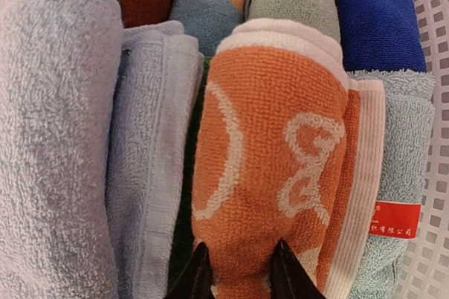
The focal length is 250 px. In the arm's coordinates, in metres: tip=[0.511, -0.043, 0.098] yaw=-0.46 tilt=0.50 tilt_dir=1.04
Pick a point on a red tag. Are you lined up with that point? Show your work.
Red tag: at (395, 219)
Where the gripper would land: (242, 250)
Gap right in the picture ≈ 0.066 m
Gap up in the picture ≈ 0.008 m
Picture right, in the arm's axes = (cos(yaw), sin(yaw)) = (cos(-0.46), sin(-0.46)) = (0.896, -0.444)
Picture up, in the arm's axes = (-sin(yaw), cos(yaw)) = (0.444, 0.896)
Move = gap right × picture right + gap up × picture up = 0.066 × (0.896, -0.444) + 0.008 × (0.444, 0.896) = (0.063, -0.022) m
Goal = tip + move = (0.511, -0.043) + (0.063, -0.022) = (0.574, -0.065) m
Length of the move = √(0.063² + (-0.022)²) = 0.067 m
Lined up (within 0.02 m)? 0.067 ≥ 0.02, so no
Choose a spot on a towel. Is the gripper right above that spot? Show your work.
Towel: at (62, 25)
Where the gripper would land: (242, 250)
Gap right in the picture ≈ -0.054 m
Gap up in the picture ≈ 0.080 m
Picture right, in the arm's axes = (cos(yaw), sin(yaw)) = (cos(-0.46), sin(-0.46)) = (0.896, -0.444)
Picture up, in the arm's axes = (-sin(yaw), cos(yaw)) = (0.444, 0.896)
Move = gap right × picture right + gap up × picture up = -0.054 × (0.896, -0.444) + 0.080 × (0.444, 0.896) = (-0.013, 0.096) m
Goal = tip + move = (0.511, -0.043) + (-0.013, 0.096) = (0.498, 0.053) m
Length of the move = √((-0.013)² + 0.096²) = 0.097 m
Lined up (within 0.02 m)? 0.097 ≥ 0.02, so no
